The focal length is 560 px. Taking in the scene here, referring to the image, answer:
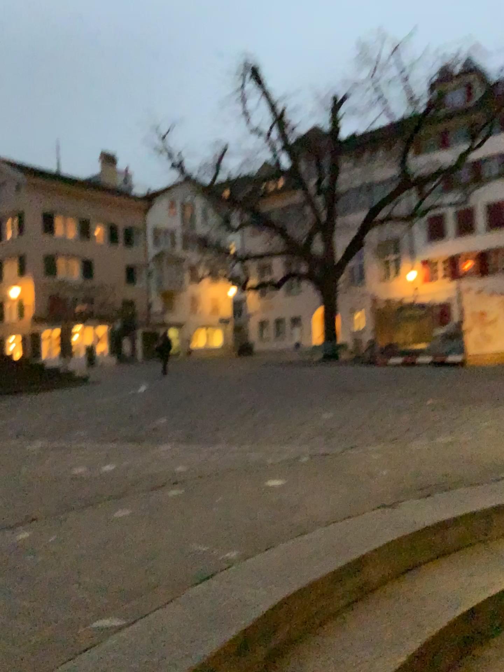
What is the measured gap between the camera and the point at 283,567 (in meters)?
2.02

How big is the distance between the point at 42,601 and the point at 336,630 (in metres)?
0.95

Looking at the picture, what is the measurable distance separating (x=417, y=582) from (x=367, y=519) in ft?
1.25

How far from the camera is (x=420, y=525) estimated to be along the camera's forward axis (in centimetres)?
245

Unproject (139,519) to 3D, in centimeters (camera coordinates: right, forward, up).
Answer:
(-55, 277, -94)

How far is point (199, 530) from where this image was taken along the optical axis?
8.23ft

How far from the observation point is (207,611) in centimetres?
166

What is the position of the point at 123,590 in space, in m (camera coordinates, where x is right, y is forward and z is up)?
(-0.42, 1.86, -0.87)

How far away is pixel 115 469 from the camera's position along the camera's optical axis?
4.08 metres

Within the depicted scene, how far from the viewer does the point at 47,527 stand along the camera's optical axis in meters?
2.78

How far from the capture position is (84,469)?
4094 mm

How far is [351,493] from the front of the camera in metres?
3.02

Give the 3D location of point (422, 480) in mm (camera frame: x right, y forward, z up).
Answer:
(979, 3195, -865)

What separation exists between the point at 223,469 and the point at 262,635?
2476 millimetres

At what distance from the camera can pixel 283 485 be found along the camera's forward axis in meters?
3.38
